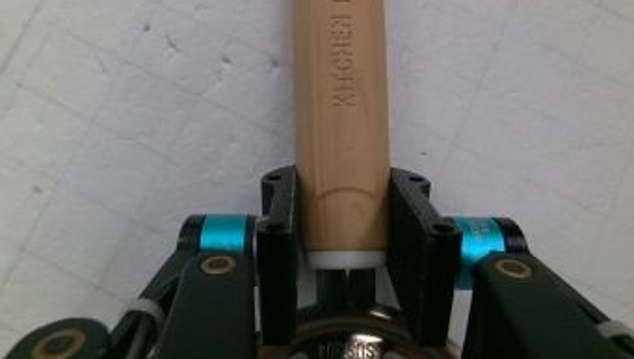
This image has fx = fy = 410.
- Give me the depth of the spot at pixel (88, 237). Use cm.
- It's roughly 10.7 cm from the lens.
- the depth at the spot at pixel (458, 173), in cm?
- About 11.6 cm.
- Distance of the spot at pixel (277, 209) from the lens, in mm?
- It's about 75 mm away.
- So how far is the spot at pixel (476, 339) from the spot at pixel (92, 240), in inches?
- 3.8 in or so.
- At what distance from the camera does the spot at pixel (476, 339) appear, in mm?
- It's roughly 68 mm from the lens.
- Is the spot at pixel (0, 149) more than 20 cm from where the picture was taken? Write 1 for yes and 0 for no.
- 0
